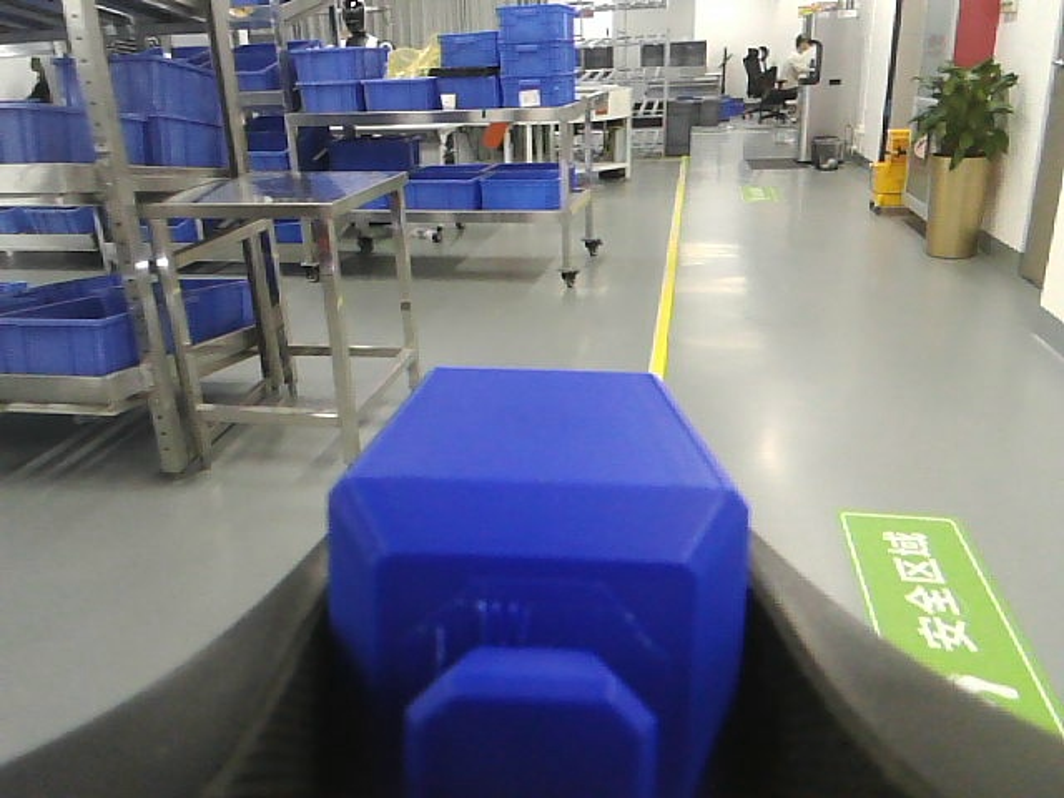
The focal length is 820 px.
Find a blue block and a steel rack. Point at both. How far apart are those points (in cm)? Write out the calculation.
Blue block: at (532, 451), depth ≈ 9.8 cm
Steel rack: at (142, 250), depth ≈ 214.2 cm
Difference in the image plane ≈ 106.0 cm
Depth difference = 214.2 - 9.8 = 204.4 cm
Total distance = sqrt(difference in the image plane^2 + depth difference^2) = sqrt(106.0^2 + 204.4^2) = 230.3 cm
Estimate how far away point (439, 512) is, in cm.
8.5
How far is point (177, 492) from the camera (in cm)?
227.6
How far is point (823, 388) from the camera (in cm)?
282.8
